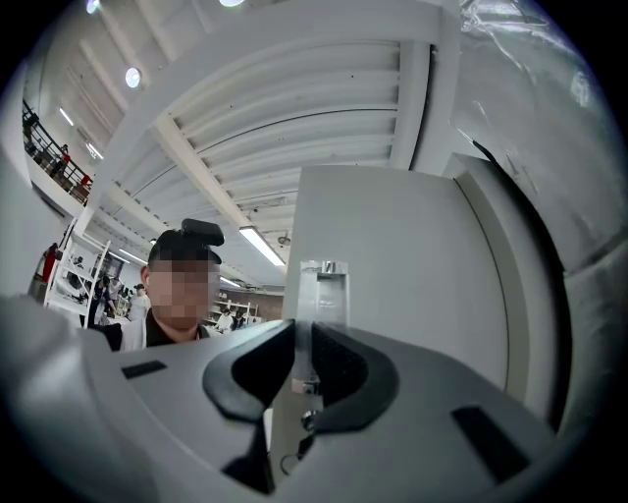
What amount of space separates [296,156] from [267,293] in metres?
3.964

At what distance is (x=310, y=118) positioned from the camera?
2.970 ft

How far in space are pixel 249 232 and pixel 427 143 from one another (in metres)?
1.887

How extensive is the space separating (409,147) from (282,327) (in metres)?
1.376

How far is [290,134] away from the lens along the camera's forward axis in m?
1.026

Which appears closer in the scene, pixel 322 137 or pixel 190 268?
pixel 190 268

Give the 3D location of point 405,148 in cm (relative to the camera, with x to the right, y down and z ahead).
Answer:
(73.4, -77.1, 88.1)

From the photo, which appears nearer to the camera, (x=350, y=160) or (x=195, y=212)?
(x=350, y=160)

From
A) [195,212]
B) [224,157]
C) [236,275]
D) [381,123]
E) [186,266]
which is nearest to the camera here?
[186,266]

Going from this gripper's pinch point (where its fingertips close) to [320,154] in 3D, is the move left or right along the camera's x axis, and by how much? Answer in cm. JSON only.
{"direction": "right", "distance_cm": 10.8}

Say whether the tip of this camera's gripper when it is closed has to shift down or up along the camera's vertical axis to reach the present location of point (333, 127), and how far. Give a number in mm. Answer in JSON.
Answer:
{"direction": "up", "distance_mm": 1014}

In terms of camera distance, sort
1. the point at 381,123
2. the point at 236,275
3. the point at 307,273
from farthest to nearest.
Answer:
the point at 236,275
the point at 381,123
the point at 307,273

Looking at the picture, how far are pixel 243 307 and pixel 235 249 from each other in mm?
2326

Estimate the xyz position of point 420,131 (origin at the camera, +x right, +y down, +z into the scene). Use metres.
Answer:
(0.805, -0.861, 0.748)

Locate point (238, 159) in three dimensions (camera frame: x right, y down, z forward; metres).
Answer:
(-0.679, -0.879, 1.233)

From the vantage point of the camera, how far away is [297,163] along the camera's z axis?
1.282m

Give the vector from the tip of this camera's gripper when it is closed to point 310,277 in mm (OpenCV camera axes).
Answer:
(8, -32, 7)

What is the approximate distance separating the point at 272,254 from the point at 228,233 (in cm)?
92.7

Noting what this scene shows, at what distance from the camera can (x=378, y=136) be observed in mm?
974

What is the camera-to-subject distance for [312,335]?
0.100 meters

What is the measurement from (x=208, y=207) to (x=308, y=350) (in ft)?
7.740

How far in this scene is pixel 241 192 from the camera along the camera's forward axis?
5.319 ft

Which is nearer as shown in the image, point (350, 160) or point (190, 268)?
point (190, 268)

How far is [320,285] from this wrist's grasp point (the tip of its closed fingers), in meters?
0.031

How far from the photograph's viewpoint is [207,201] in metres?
1.746

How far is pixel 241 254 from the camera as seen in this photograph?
3.105 meters

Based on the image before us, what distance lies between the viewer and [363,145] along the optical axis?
107.4cm
